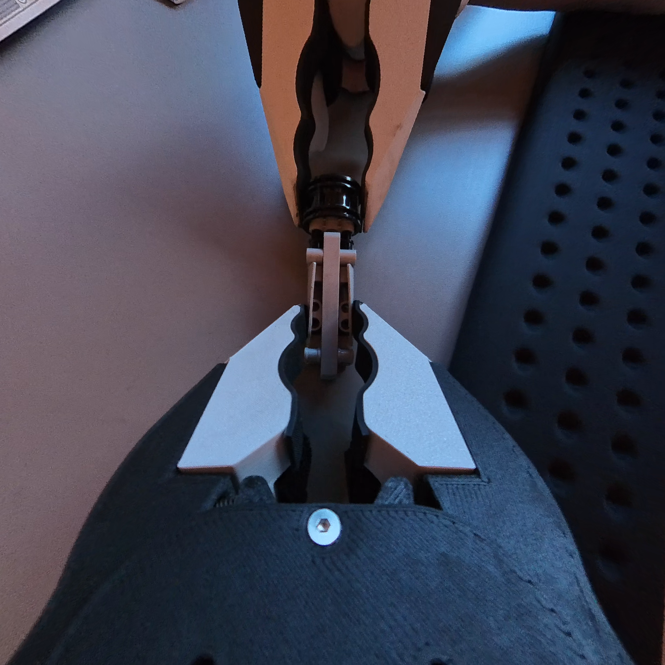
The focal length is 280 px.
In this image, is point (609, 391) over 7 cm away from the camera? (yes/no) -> yes
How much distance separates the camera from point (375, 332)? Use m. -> 0.110 m, roughly.
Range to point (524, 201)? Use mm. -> About 161 mm from the camera.
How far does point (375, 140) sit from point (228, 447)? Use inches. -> Around 5.6 in, point to point.
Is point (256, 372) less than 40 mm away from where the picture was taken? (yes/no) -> no
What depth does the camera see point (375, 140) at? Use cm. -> Point (375, 140) sits about 13.2 cm away.
